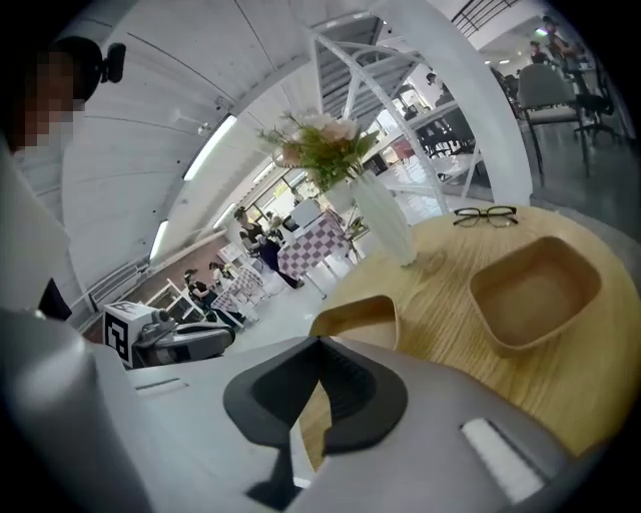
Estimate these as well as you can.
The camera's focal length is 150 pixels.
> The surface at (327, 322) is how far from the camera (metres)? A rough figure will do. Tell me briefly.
Looks like 0.3 meters.
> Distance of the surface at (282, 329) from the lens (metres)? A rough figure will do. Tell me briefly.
1.8 meters or so.
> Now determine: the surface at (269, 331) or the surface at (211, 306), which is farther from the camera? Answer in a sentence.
The surface at (211, 306) is farther.
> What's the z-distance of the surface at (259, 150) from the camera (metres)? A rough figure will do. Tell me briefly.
Roughly 3.0 meters from the viewpoint.
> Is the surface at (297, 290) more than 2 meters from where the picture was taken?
Yes
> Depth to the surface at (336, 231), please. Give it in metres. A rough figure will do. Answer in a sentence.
It's about 1.3 meters away.
